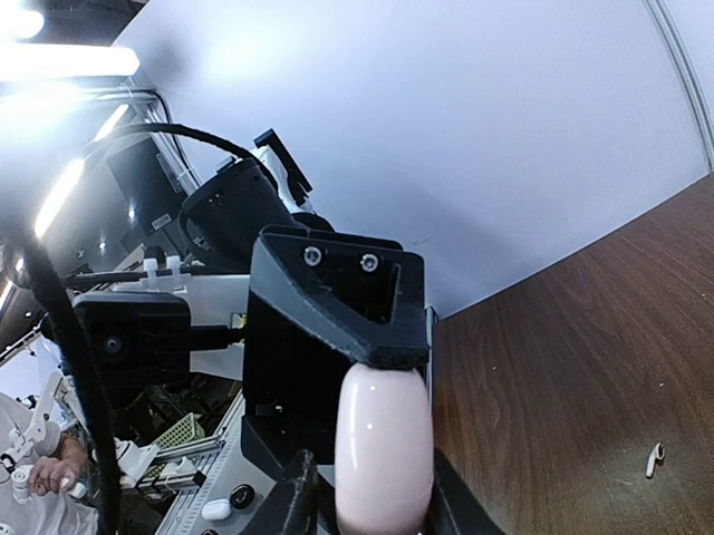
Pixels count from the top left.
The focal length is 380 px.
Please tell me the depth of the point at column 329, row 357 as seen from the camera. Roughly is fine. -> Roughly 0.16 meters.
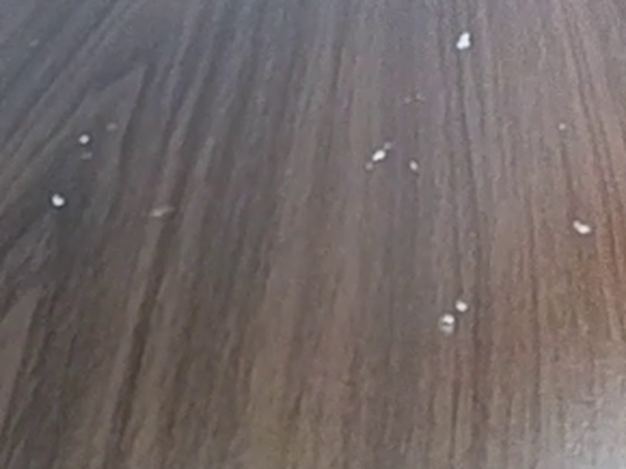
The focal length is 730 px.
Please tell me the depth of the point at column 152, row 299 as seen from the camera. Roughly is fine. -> Roughly 0.14 meters.
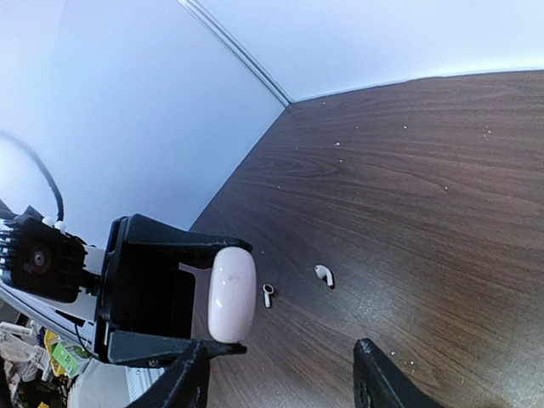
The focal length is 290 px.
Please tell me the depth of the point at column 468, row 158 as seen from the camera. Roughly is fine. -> Roughly 0.29 meters.
